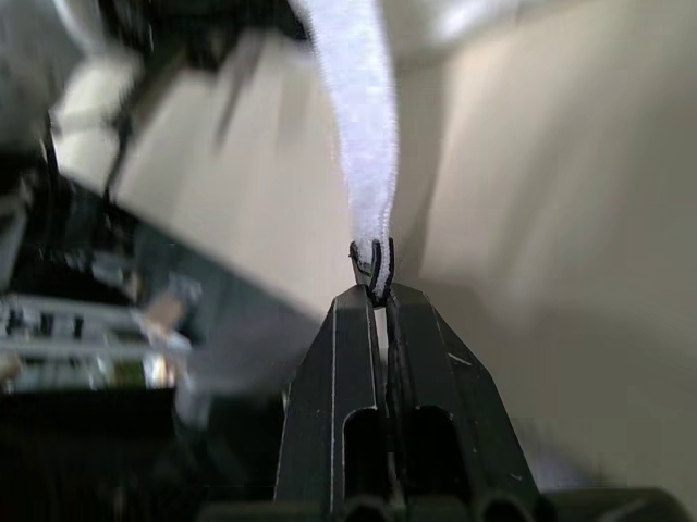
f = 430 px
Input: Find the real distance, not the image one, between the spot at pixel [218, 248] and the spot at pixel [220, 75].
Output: 0.100 meters
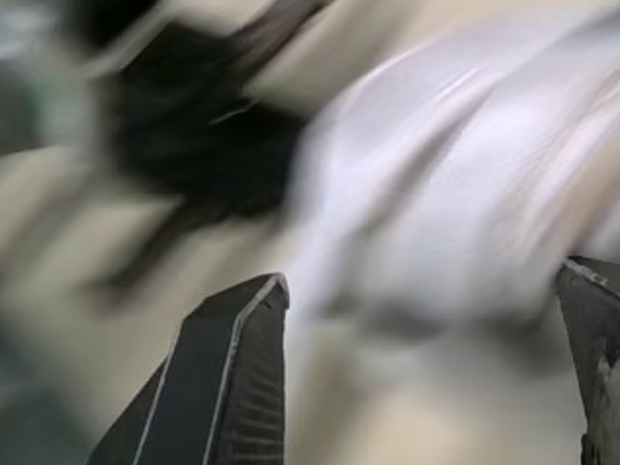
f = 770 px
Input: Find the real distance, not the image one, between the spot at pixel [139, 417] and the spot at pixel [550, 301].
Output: 0.063 meters
